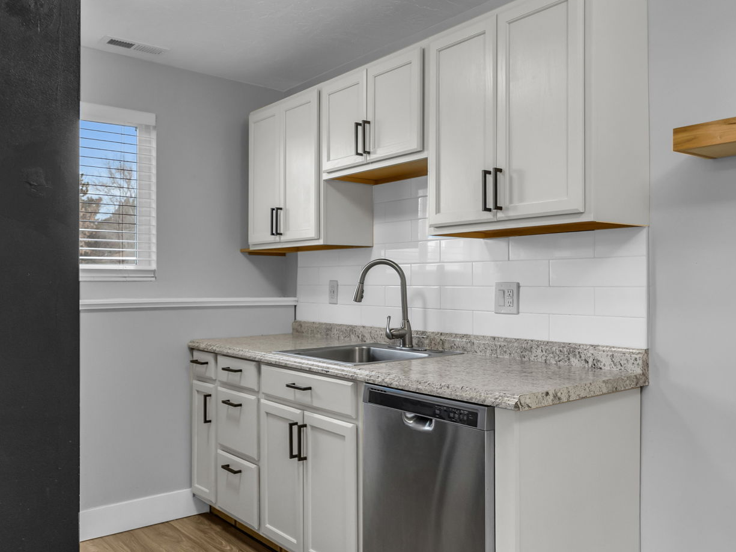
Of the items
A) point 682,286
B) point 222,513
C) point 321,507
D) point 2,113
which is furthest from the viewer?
point 222,513

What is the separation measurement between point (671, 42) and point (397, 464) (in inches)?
65.0

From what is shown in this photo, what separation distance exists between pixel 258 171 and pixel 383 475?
6.70ft

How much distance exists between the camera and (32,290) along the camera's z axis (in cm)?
112

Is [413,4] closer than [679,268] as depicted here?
No

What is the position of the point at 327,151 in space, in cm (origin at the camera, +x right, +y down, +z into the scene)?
(-18, -59, 319)

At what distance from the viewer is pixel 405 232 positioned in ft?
10.6

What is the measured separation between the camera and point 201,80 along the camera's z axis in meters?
3.84

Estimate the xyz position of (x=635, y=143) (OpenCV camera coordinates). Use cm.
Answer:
(89, -44, 215)

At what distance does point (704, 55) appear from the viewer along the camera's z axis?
204 cm

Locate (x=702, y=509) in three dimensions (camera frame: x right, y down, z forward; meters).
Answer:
(1.06, 0.74, 2.00)

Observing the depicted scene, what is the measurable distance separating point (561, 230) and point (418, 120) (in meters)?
0.72

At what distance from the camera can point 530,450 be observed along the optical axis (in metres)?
1.85

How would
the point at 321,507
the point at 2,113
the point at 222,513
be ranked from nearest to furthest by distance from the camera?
1. the point at 2,113
2. the point at 321,507
3. the point at 222,513

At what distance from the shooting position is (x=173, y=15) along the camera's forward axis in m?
3.05

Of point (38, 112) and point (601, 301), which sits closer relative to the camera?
point (38, 112)

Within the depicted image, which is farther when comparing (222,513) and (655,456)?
(222,513)

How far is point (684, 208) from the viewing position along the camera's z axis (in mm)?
2079

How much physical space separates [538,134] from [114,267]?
91.5 inches

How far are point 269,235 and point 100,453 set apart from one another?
1363 millimetres

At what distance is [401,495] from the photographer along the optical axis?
215 cm

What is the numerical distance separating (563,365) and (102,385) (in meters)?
2.29

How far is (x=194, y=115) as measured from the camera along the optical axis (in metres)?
3.81
